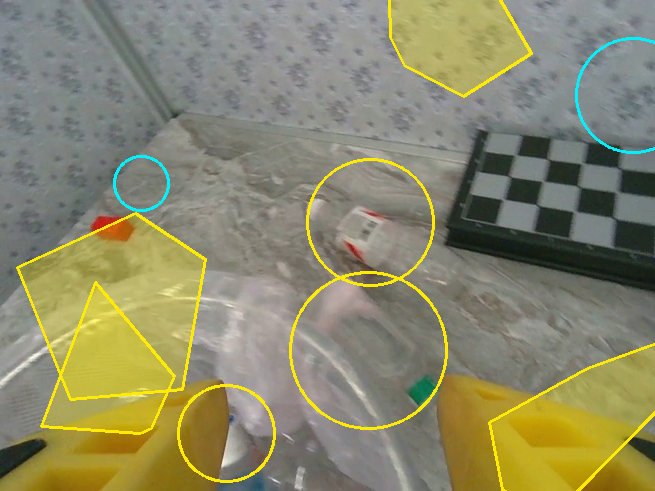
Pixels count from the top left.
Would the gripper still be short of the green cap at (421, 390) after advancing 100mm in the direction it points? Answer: yes
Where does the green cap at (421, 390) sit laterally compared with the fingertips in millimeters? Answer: right by 89mm
